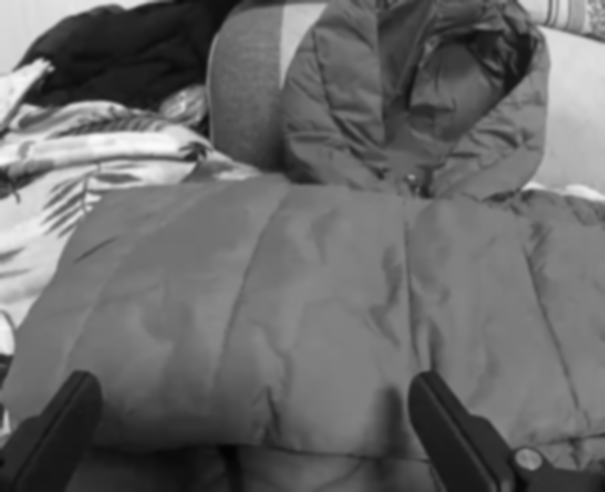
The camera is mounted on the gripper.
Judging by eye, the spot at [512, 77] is 35.6 centimeters from the camera.
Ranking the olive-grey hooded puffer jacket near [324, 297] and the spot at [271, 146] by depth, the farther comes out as the spot at [271, 146].
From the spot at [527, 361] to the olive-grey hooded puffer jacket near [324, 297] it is 8.9 centimeters.
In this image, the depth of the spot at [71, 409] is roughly 8.2 centimeters.
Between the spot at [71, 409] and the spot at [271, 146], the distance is 40.5 centimeters.
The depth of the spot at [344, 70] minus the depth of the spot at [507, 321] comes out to 14.9 centimeters.
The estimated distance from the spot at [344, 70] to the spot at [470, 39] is 17.0 centimeters.
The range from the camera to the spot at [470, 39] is 35.1 centimeters.
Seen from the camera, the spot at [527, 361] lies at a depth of 13.7 centimeters.
